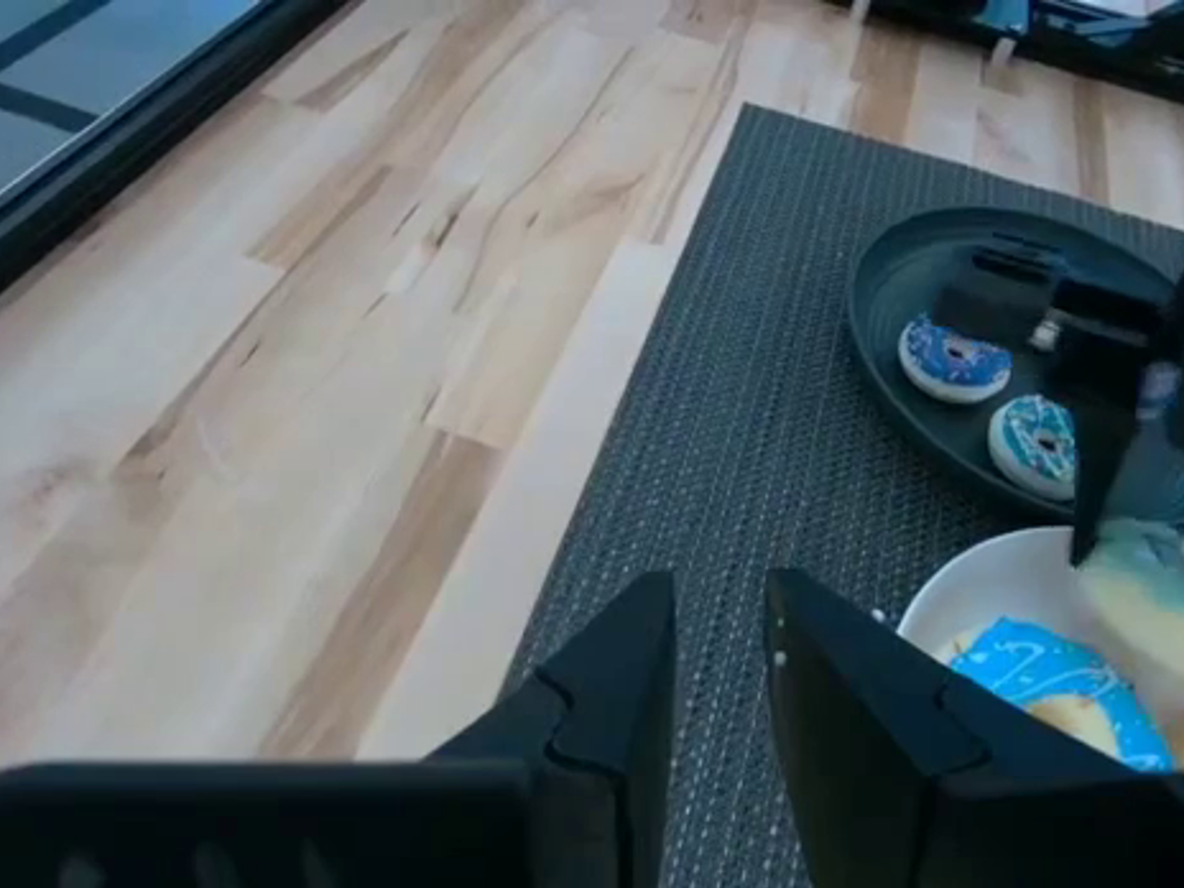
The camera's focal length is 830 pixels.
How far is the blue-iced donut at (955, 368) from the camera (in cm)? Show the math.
True size ~ 5.0 cm
Edge pixels: (898, 343), (1004, 387)
Apparent size = sqrt((1004 - 898)**2 + (387 - 343)**2) = 115 px
Depth = focal length * true size / apparent size = 830 * 5.0 / 115 = 36.1 cm
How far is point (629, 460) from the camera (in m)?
0.34
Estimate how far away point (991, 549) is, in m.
0.30
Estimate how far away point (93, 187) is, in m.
0.37
